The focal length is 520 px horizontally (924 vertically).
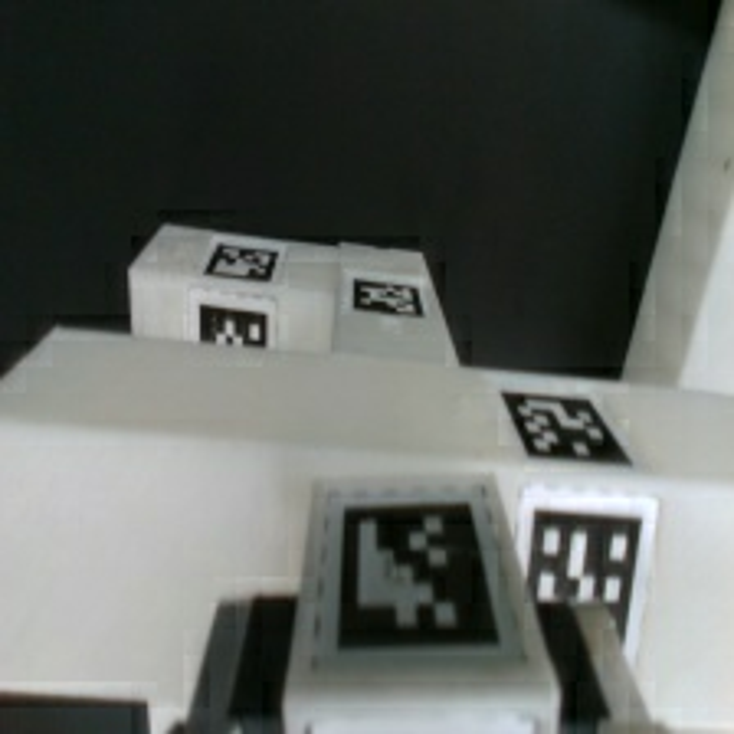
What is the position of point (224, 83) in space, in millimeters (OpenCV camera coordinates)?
(-49, -52, 172)

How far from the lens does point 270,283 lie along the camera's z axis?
14.0 cm

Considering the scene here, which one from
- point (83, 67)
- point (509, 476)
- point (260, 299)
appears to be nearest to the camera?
point (509, 476)

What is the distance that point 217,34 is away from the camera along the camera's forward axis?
169 millimetres

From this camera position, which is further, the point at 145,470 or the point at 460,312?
the point at 460,312

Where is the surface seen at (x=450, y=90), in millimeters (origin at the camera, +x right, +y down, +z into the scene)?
(26, -51, 174)

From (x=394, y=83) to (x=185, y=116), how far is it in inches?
2.77

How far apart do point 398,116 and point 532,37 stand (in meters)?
0.046

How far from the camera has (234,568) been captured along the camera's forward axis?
0.299ft

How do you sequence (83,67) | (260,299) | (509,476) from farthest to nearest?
(83,67), (260,299), (509,476)

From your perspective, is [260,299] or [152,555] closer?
[152,555]

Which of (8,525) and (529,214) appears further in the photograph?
(529,214)

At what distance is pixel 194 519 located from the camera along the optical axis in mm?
91

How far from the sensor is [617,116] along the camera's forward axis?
0.177 metres

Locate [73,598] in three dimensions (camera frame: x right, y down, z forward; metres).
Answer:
(-0.053, 0.024, 0.092)

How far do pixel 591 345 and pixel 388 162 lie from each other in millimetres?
84

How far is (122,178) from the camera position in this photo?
0.577 feet

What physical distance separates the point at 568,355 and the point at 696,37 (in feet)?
0.236

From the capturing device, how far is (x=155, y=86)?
0.562 ft

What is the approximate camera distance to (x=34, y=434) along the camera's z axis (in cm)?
8.7

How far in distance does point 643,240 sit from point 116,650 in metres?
0.177

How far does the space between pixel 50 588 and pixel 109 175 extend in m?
0.107

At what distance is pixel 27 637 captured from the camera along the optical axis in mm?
93
